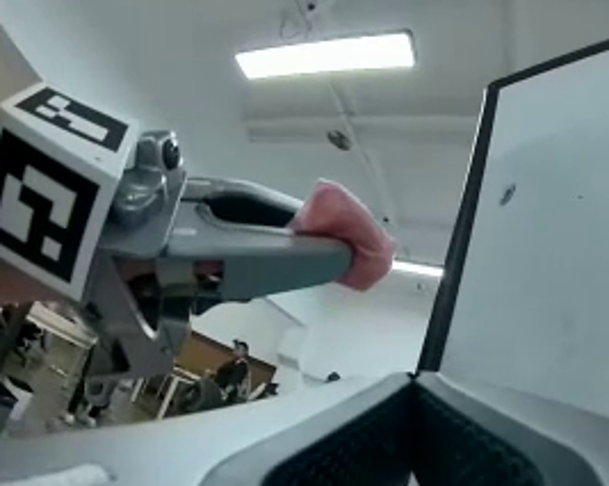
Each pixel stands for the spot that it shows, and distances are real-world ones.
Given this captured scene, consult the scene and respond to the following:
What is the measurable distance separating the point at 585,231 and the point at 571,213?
0.080 ft

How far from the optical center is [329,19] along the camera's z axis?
240.1cm

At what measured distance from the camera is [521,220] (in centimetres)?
27.0

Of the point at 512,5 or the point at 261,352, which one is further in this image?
the point at 261,352

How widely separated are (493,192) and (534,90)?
16.3 centimetres

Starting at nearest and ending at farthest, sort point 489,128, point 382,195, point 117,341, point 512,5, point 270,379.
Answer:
point 117,341 → point 489,128 → point 512,5 → point 382,195 → point 270,379

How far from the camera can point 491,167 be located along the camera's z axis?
329 mm

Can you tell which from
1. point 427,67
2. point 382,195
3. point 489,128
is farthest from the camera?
point 382,195

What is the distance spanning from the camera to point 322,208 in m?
0.209

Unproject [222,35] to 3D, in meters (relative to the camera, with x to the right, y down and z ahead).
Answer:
(-0.854, -1.880, 2.972)

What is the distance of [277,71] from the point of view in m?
2.000

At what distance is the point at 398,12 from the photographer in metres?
2.087

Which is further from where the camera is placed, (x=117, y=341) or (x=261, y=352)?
(x=261, y=352)

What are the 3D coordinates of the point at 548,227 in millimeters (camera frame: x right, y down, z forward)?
(206, -10, 244)

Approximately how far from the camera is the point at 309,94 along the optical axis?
3059 mm

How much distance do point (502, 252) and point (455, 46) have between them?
2.467m

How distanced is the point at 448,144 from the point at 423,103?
41.5 centimetres

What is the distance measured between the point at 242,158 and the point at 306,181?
78.4cm

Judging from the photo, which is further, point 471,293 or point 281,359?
point 281,359

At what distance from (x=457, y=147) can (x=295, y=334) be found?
3.651 metres

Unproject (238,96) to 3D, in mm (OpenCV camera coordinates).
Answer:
(-744, -1498, 3527)

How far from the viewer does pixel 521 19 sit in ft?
5.445

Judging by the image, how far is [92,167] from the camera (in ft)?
0.447
